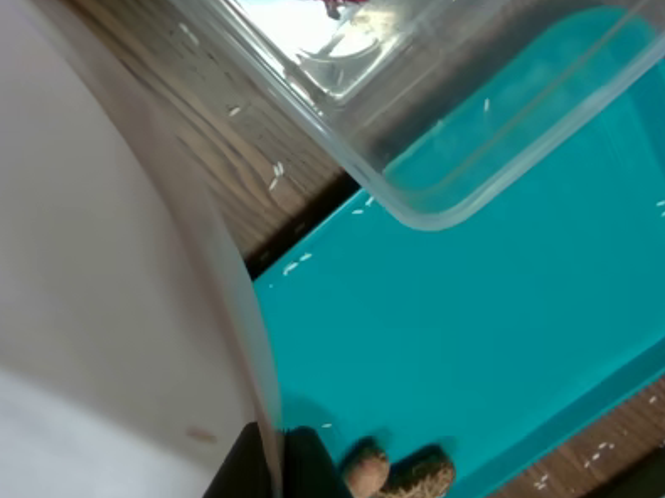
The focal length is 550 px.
Question: Would you say the surface at <330, 470> or the surface at <199, 52> is farther from the camera?
Answer: Of the surface at <330, 470> and the surface at <199, 52>, the more remote from the camera is the surface at <199, 52>.

